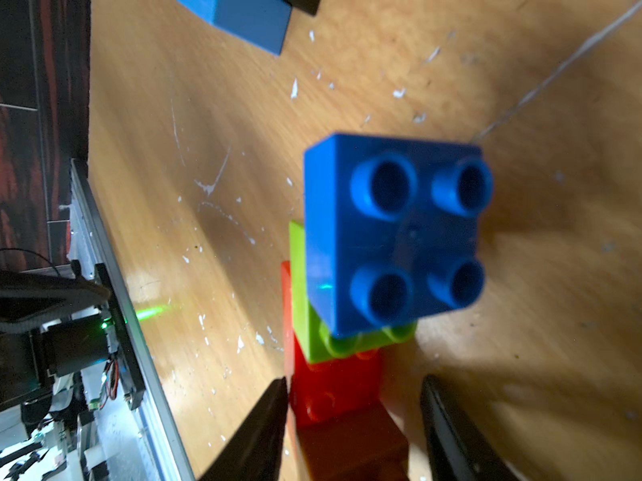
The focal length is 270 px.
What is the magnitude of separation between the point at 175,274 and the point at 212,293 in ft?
0.221

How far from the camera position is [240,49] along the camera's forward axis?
144 millimetres

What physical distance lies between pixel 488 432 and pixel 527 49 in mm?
103

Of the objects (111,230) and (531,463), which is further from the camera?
(111,230)

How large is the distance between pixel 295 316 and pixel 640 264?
0.087 m

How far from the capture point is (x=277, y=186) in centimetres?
13.7

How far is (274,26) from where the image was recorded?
0.382 feet

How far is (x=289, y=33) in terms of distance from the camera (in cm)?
11.8

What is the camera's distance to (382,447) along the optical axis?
85 millimetres

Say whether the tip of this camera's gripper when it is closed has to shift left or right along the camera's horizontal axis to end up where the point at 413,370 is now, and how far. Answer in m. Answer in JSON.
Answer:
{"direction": "right", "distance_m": 0.024}

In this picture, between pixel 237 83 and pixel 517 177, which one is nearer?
pixel 517 177

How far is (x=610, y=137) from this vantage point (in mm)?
54

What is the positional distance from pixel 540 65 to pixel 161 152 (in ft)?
0.833

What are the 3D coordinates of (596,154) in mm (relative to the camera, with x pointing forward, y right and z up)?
(56, 64, 19)

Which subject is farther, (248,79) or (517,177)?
(248,79)

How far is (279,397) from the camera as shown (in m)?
0.091

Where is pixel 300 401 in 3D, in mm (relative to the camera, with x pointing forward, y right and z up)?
(94, -6, -52)

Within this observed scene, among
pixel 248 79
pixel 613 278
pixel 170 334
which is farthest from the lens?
pixel 170 334

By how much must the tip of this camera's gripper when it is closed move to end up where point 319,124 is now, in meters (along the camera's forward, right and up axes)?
(0.017, -0.010, 0.095)

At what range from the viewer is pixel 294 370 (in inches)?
3.71

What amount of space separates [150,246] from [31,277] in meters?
0.154

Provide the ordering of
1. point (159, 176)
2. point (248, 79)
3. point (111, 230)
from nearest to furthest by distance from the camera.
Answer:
point (248, 79) → point (159, 176) → point (111, 230)

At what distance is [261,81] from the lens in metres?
0.135

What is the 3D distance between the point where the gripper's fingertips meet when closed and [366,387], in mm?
8

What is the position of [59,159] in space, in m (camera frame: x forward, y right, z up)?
(0.527, -0.462, 0.135)

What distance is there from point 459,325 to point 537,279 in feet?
0.085

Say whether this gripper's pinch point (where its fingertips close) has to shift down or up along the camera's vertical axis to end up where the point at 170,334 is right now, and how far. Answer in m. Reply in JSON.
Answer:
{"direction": "down", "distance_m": 0.035}
